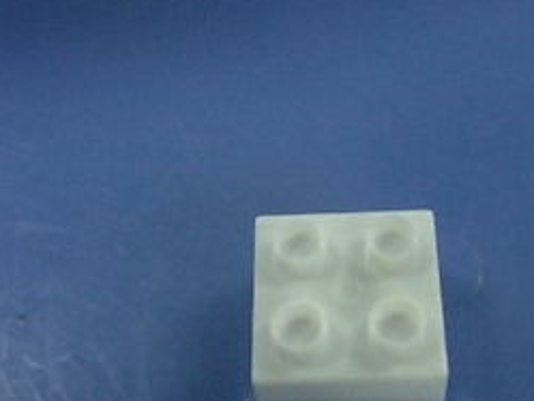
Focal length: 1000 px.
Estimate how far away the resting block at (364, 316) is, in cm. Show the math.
Physical span ~ 3.2 cm
Endpoints: (253, 321), (442, 313)
Span in pixels = sqrt((442 - 253)**2 + (321 - 313)**2) = 189 px
Distance = focal length * physical span / span in pixels = 1000 * 3.2 / 189 = 16.9 cm
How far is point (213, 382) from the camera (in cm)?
18.4
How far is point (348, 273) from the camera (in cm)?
17.3
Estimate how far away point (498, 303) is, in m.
0.192
